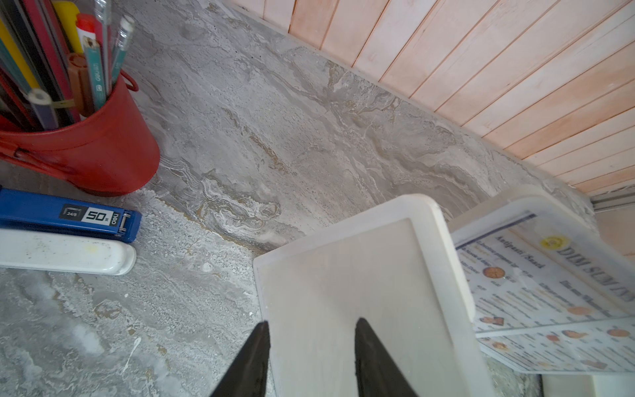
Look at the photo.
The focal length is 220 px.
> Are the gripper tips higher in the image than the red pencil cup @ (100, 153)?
no
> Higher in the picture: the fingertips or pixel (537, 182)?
pixel (537, 182)
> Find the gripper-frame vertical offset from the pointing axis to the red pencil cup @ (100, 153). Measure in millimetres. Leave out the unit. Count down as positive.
-40
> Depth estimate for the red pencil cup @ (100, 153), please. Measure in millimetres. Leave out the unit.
182
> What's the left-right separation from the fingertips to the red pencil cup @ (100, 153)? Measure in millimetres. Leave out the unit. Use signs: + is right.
-173
